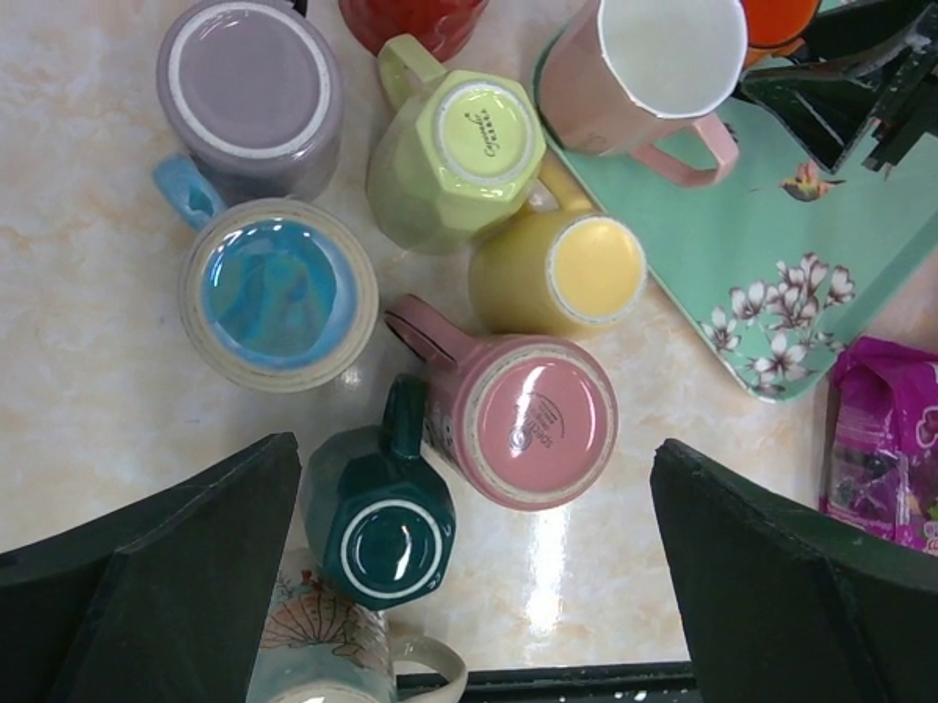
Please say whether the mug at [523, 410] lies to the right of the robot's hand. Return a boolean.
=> true
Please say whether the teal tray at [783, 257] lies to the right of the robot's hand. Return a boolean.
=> true
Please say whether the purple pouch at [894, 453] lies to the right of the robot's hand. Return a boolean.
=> true
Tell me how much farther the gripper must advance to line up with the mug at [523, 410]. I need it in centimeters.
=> Approximately 9.4 cm.
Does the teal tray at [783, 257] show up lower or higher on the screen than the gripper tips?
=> The teal tray at [783, 257] is higher in the picture.
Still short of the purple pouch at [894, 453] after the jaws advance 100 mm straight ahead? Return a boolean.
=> true
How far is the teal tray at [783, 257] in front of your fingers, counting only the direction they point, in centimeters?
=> Roughly 28.0 cm ahead of the tips.
